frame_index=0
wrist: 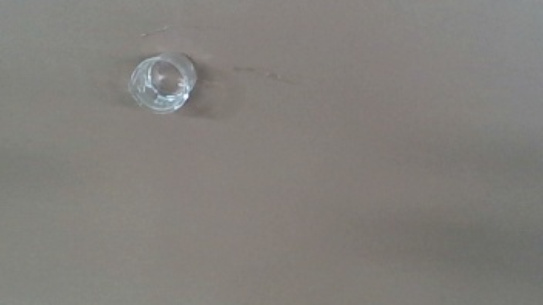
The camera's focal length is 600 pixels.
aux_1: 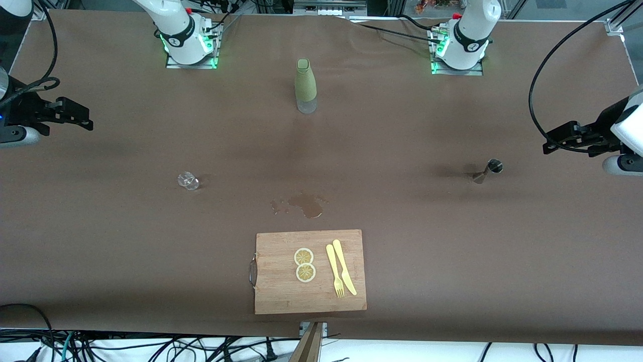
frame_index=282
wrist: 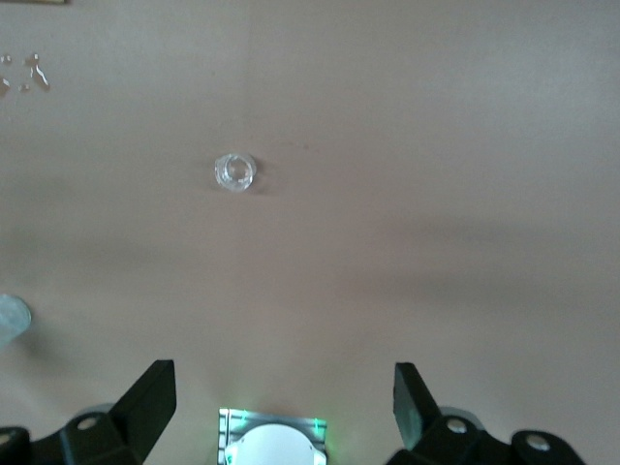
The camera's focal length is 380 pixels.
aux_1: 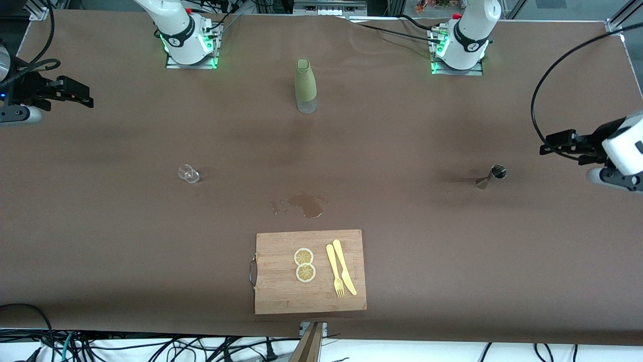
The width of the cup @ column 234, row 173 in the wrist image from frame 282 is 6.1 centimeters.
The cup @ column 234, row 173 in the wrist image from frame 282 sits 54.3 centimeters from the camera.
